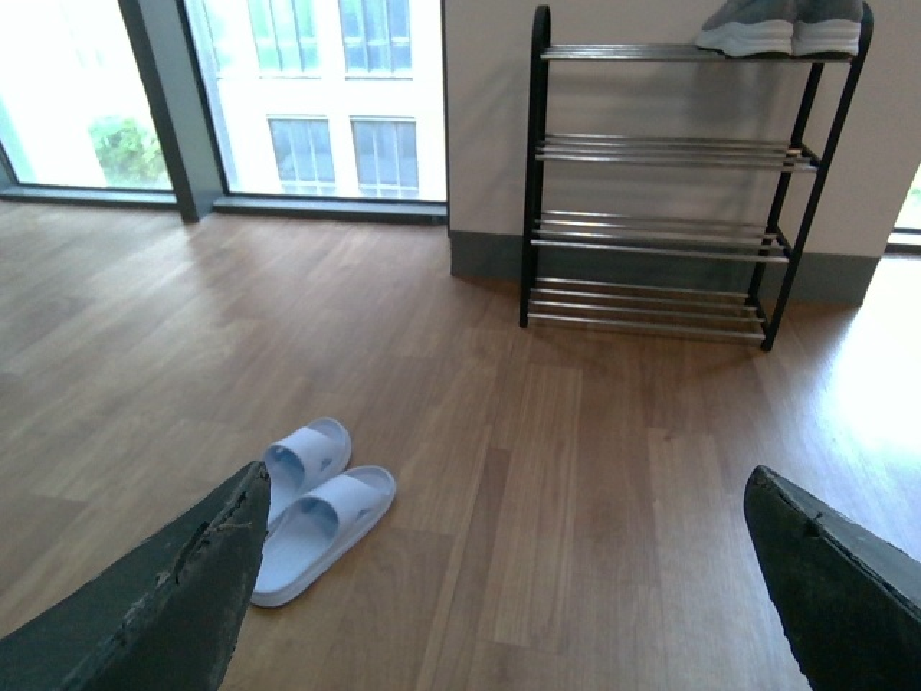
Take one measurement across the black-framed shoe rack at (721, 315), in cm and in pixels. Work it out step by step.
True span ≈ 49.3 cm
Edge pixels: (527, 164), (826, 178)
Span in the image = sqrt((826 - 527)^2 + (178 - 164)^2) = 299 px
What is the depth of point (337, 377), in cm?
104.3
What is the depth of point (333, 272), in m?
1.423
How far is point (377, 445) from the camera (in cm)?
89.0
